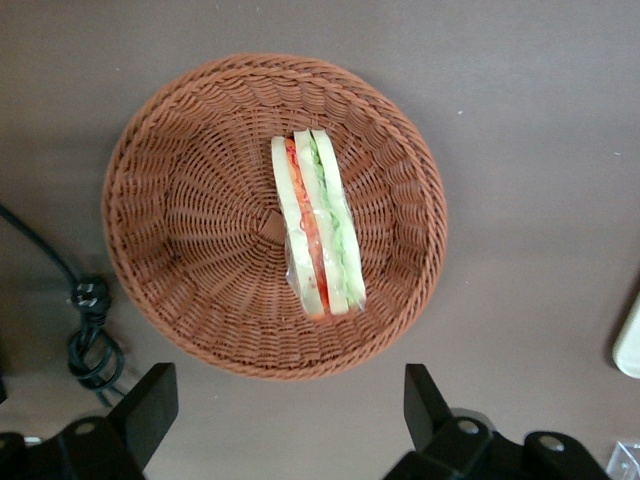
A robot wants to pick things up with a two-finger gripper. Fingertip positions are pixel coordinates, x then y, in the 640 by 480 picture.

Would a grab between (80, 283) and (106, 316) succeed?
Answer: No

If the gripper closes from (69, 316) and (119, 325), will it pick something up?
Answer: Yes

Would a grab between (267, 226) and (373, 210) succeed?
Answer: Yes

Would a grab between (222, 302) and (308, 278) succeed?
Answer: No

